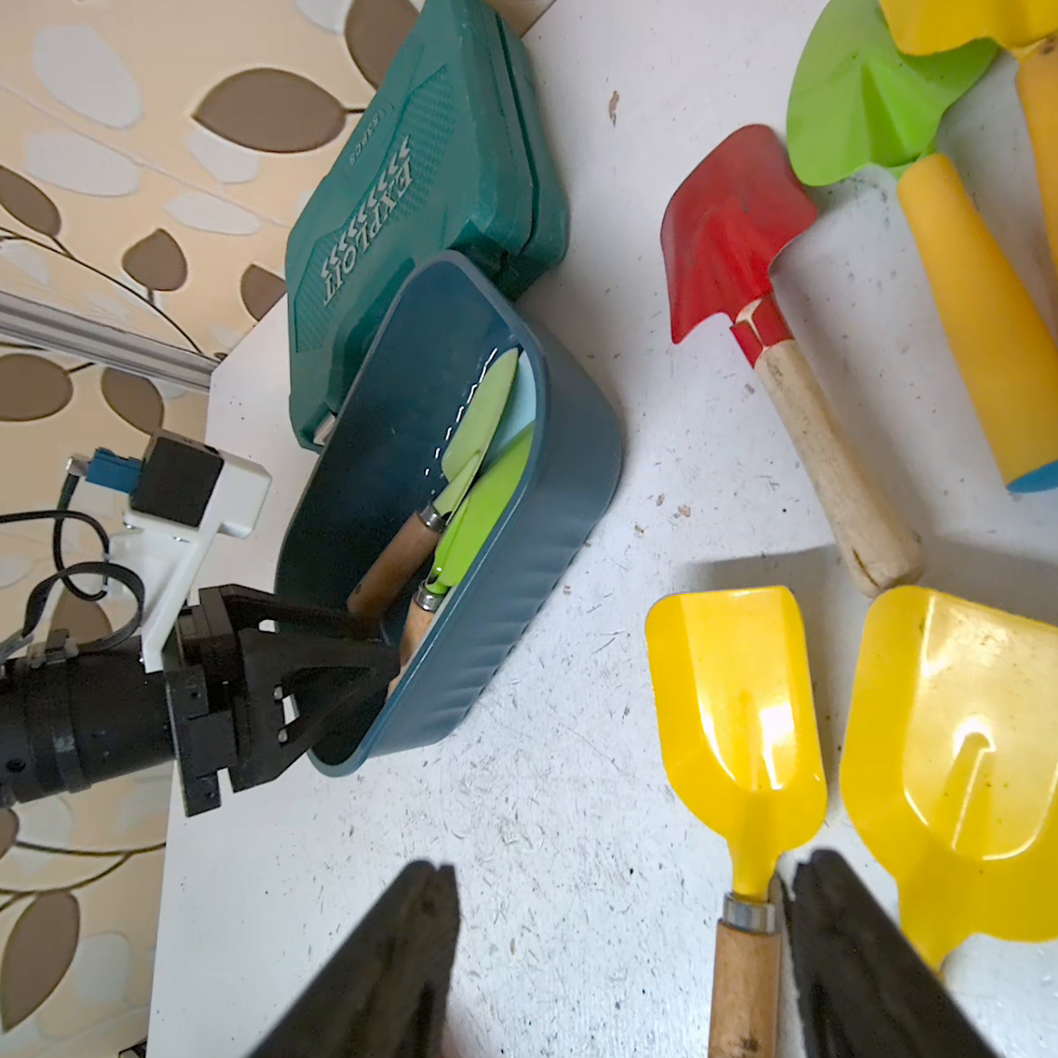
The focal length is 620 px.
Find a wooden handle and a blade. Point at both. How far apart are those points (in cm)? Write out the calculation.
Wooden handle: pixel (746, 965), depth ≈ 21.1 cm
Blade: pixel (473, 434), depth ≈ 33.7 cm
Difference across the image ≈ 22.2 cm
Depth difference = 33.7 − 21.1 = 12.6 cm
Distance = √(difference across the image² + depth difference²) = √(22.2² + 12.6²) = 25.5 cm
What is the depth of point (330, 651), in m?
0.304
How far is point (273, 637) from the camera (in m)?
0.288
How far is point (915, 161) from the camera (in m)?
0.201
